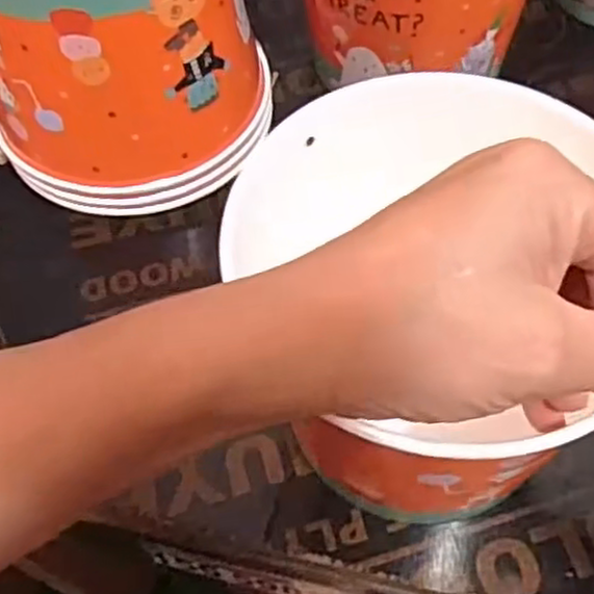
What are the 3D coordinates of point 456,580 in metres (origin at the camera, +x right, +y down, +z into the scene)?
(0.071, 0.125, 0.336)

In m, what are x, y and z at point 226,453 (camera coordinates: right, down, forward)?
(-0.033, 0.074, 0.370)

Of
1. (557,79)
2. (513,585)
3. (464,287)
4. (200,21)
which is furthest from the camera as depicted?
(557,79)

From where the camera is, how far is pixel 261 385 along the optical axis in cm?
18.4

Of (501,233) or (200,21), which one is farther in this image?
(200,21)

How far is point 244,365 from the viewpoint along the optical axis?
18.2cm

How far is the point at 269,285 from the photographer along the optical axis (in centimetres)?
17.9

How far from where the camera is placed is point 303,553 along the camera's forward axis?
0.348m

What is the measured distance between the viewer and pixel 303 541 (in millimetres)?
347

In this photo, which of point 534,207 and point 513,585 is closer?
point 534,207

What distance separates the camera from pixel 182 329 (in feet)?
0.606

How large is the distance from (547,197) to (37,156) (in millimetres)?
337

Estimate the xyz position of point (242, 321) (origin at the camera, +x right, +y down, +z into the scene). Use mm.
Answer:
(-12, 6, 181)

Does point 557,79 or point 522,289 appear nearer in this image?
point 522,289

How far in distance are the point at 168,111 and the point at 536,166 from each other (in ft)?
0.871

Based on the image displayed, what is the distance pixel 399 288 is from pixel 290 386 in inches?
1.40

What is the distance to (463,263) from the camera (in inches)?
6.96

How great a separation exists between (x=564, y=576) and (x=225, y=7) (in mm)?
324

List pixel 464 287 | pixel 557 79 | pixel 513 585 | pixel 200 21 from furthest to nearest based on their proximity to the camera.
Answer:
pixel 557 79, pixel 200 21, pixel 513 585, pixel 464 287

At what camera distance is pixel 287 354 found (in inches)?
7.10

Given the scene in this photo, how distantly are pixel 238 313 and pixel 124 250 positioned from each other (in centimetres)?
27.5

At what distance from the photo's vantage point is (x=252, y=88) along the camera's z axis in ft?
1.479

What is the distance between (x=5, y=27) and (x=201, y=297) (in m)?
0.253
